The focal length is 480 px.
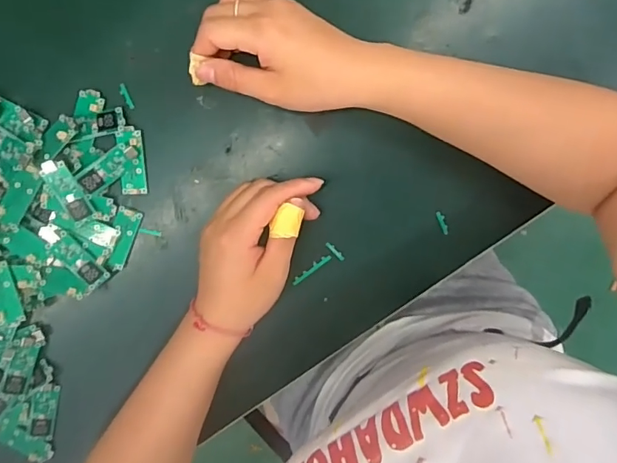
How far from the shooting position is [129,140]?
365 millimetres

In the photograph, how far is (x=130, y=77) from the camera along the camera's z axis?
364mm

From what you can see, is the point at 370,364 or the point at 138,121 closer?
the point at 138,121

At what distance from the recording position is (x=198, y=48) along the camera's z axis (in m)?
0.320

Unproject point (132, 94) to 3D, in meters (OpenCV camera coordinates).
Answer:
(-0.134, -0.104, 0.366)

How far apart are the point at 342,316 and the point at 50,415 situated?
0.257m

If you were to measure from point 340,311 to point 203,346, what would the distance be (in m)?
0.115

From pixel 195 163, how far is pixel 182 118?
1.39 inches

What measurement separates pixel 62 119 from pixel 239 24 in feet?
0.514

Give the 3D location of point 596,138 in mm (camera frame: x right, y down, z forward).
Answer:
(190, -61, 308)

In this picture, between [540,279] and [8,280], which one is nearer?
[8,280]

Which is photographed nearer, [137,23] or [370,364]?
[137,23]

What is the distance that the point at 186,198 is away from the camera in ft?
1.249

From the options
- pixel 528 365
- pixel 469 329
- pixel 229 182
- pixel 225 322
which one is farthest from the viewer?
pixel 469 329

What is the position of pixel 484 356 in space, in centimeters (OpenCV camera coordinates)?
(10.5, 7.4, 27.9)

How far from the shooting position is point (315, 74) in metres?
0.311

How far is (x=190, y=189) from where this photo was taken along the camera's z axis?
0.379 m

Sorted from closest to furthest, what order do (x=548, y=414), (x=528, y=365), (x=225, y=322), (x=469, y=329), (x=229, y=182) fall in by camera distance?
(x=548, y=414)
(x=528, y=365)
(x=225, y=322)
(x=229, y=182)
(x=469, y=329)

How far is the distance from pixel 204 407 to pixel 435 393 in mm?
189

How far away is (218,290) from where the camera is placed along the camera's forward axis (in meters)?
0.329

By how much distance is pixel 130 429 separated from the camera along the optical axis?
361 millimetres

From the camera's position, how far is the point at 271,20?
0.302 meters

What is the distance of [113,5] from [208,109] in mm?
100
